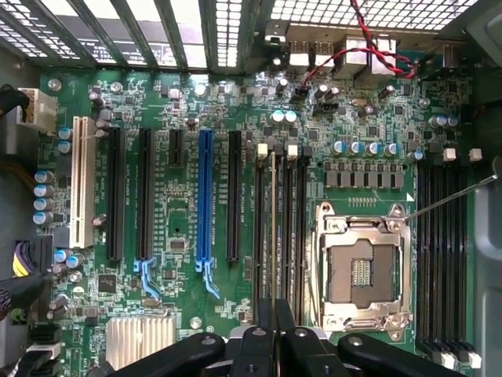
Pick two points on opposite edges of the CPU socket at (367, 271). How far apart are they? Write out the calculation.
Real size: about 7.7 cm
Endpoints: (311, 270), (410, 273)
Apparent size = sqrt((410 - 311)^2 + (273 - 270)^2) = 99 px
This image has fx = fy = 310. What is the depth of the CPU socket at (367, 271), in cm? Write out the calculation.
Distance from the camera = focal length * real size / apparent size = 310 * 7.7 / 99 = 24.1 cm
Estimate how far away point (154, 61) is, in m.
0.21
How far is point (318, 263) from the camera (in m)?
0.23
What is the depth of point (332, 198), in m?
0.23
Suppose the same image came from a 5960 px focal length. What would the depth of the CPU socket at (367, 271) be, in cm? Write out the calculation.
Distance from the camera = focal length * real size / apparent size = 5960 * 7.7 / 99 = 463.6 cm
